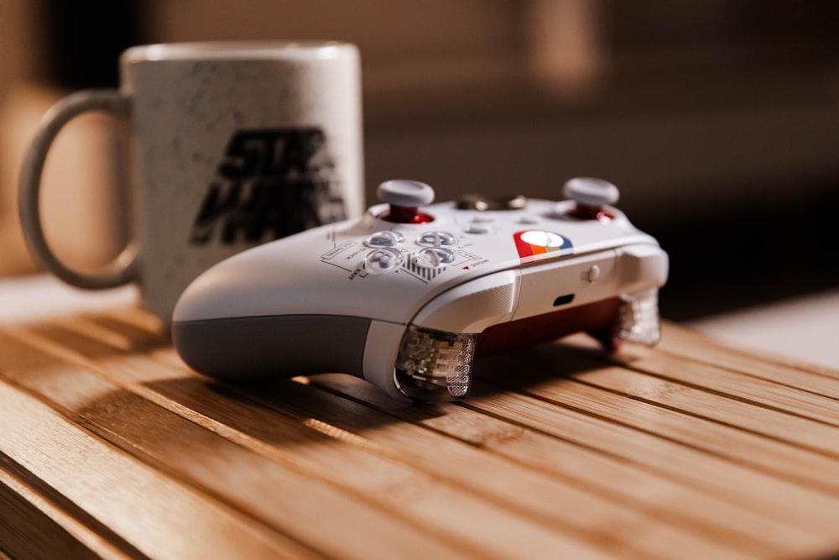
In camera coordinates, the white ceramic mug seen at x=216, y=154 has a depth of 53.6 centimetres.
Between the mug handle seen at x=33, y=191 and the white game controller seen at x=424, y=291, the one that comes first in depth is the white game controller.
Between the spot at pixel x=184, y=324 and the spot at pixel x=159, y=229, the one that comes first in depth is the spot at pixel x=184, y=324.
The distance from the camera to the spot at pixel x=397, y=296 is 45.0 centimetres.
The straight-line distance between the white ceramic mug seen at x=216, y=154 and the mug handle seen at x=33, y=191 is 7.1 centimetres.
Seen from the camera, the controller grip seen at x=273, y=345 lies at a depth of 46.9 centimetres.
